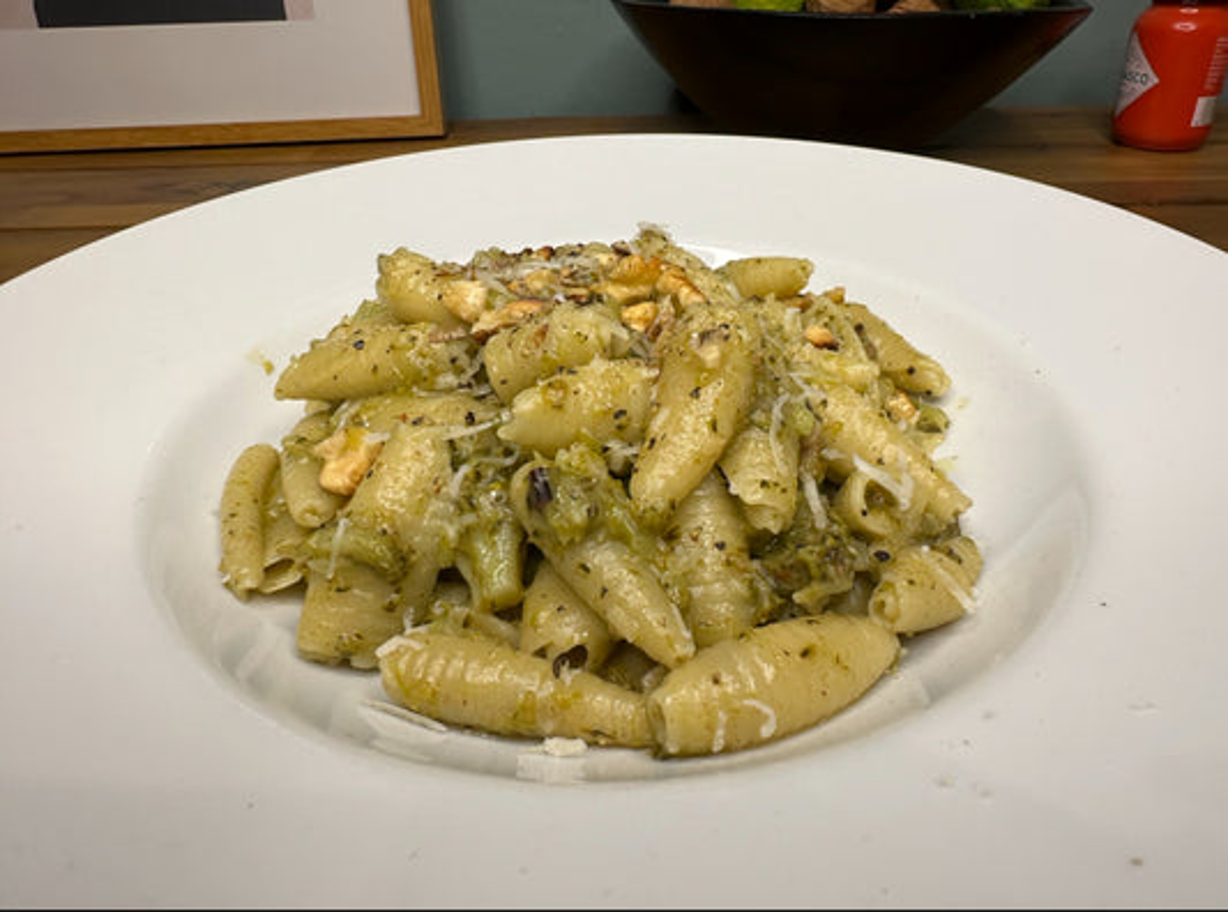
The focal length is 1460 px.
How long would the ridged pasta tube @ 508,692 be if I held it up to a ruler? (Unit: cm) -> 4.8
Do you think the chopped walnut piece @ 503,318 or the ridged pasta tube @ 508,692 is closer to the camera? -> ridged pasta tube
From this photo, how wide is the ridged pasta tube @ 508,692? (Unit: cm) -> 1.5
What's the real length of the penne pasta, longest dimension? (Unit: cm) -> 14.2
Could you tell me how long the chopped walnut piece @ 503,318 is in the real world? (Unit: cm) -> 1.7
